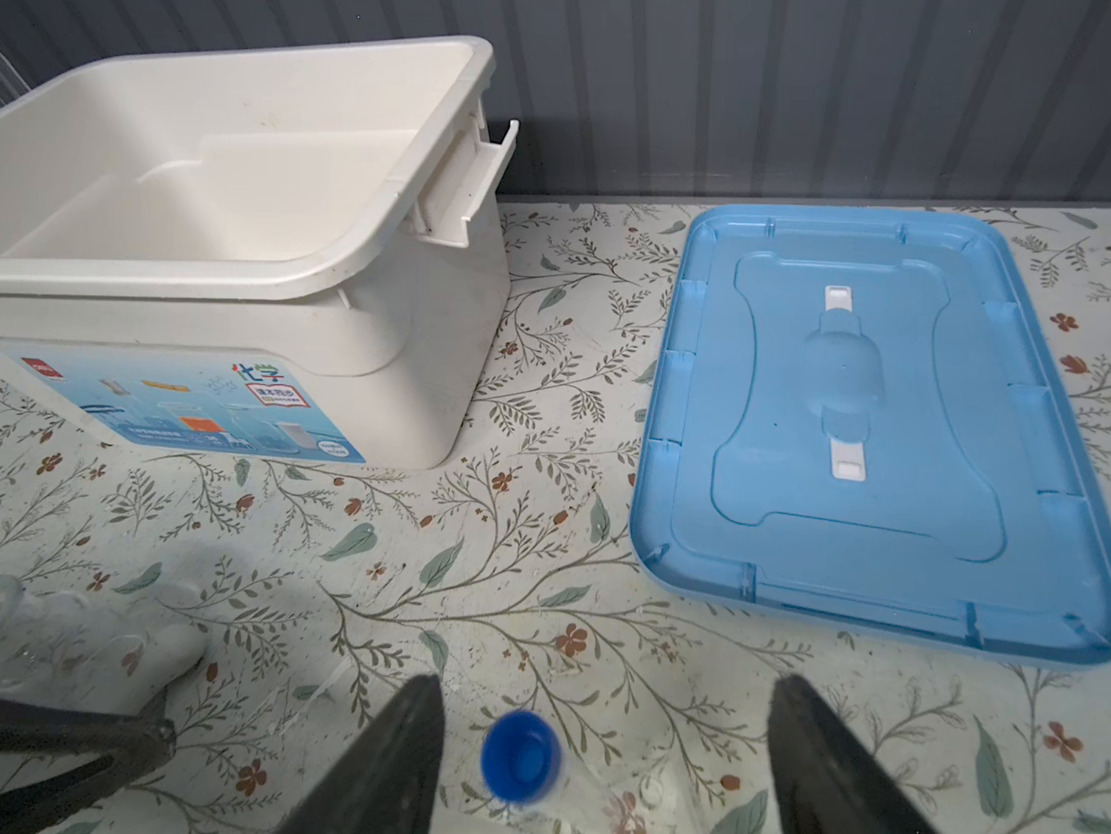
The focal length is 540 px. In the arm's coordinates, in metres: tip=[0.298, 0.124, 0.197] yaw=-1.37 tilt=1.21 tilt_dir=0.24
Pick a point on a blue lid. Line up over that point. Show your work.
Blue lid: at (867, 476)
Where the gripper would land: (641, 833)
Error right in the picture ≈ 0.142 m
Error up in the picture ≈ 0.155 m
Picture right, in the arm's axes = (cos(yaw), sin(yaw)) = (cos(-1.37), sin(-1.37)) = (0.199, -0.980)
Picture up, in the arm's axes = (-sin(yaw), cos(yaw)) = (0.980, 0.199)
Move = error right × picture right + error up × picture up = 0.142 × (0.199, -0.980) + 0.155 × (0.980, 0.199) = (0.180, -0.108) m
New position = tip + move = (0.298, 0.124) + (0.180, -0.108) = (0.478, 0.016) m
Length of the move = √(0.180² + (-0.108)²) = 0.210 m
Lined up already (within 0.02 m)? 0.210 ≥ 0.02, so no
